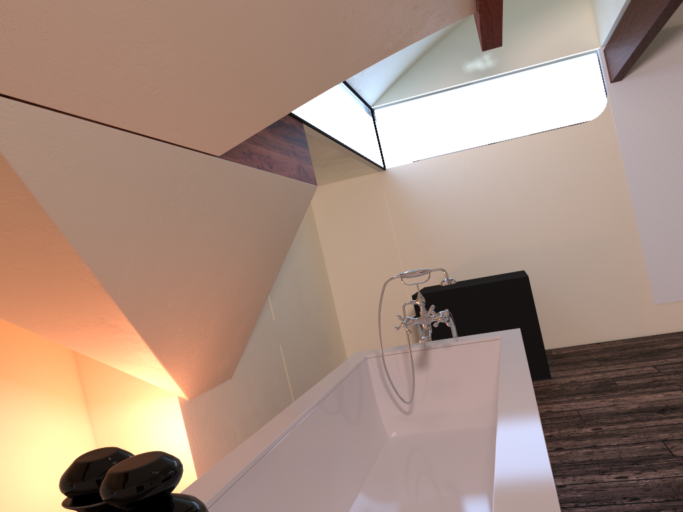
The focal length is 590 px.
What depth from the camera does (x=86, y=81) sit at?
1.34 metres

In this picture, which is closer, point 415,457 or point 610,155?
point 415,457

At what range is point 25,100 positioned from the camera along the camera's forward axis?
126 centimetres

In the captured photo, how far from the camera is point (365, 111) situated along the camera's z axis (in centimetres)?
555

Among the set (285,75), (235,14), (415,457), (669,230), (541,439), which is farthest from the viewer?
(669,230)

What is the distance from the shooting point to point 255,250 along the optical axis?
2.88 meters

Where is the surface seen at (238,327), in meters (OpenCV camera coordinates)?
(-0.56, 0.26, 3.20)

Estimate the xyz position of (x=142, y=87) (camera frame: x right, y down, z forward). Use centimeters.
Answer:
(-51, -49, 151)

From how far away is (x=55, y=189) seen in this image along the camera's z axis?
1461mm

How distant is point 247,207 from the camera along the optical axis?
256 cm

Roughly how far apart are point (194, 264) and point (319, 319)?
302 cm

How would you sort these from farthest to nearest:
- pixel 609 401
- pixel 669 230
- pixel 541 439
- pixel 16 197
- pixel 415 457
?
pixel 669 230 → pixel 609 401 → pixel 415 457 → pixel 16 197 → pixel 541 439

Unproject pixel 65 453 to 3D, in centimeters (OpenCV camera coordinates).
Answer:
(-137, 86, 292)

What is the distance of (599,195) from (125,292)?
442 centimetres

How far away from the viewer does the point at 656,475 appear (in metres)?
2.45

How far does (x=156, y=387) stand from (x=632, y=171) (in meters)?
4.28

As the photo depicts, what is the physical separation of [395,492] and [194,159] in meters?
1.33

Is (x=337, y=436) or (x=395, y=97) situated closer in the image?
(x=337, y=436)

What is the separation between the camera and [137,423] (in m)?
3.05

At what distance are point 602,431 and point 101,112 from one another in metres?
2.80

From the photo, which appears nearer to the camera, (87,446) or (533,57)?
(87,446)

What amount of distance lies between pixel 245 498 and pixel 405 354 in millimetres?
1443

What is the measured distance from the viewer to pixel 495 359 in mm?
2621
